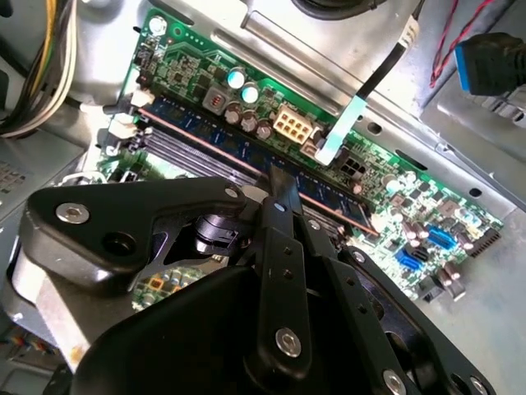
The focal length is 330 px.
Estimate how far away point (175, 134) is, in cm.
17.7
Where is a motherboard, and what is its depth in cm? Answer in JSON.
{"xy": [212, 117], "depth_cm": 16.9}
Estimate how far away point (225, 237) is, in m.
0.109
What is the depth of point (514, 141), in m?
0.122
